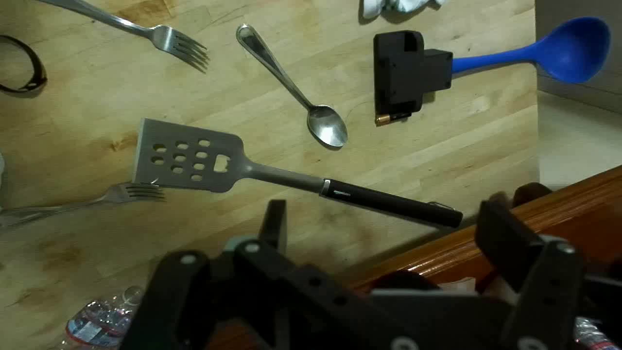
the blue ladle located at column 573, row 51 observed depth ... 46.5 centimeters
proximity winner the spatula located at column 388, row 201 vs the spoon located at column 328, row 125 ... the spoon
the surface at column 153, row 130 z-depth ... 43.3 centimeters
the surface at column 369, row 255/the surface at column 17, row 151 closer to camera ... the surface at column 17, row 151
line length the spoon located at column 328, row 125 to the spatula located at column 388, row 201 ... 15.9 centimeters
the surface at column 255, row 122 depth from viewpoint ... 46.8 centimeters
